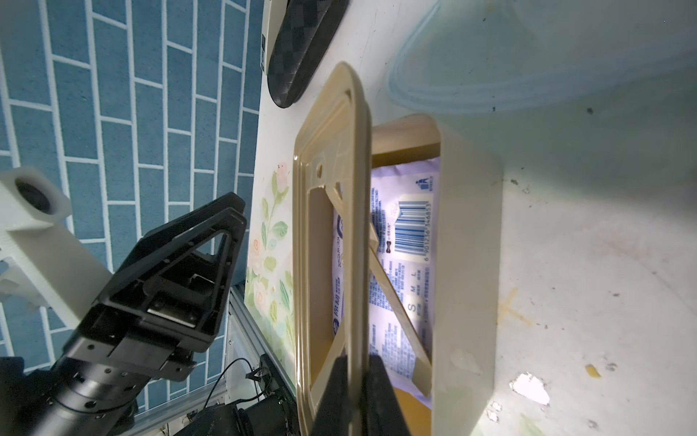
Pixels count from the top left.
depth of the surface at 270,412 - 14.9 inches.
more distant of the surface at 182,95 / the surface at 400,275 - The surface at 182,95.
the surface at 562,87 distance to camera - 5.8 inches.
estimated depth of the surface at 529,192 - 6.3 inches.
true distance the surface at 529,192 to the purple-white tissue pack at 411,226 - 3.4 inches.
